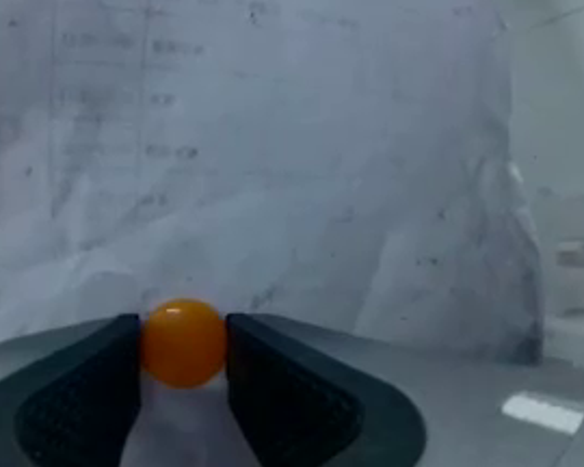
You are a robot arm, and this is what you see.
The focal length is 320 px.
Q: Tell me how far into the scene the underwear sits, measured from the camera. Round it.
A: no underwear visible
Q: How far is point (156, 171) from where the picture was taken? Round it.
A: 0.10 metres
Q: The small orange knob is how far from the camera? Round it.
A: 0.11 metres
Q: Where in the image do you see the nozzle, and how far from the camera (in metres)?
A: not found
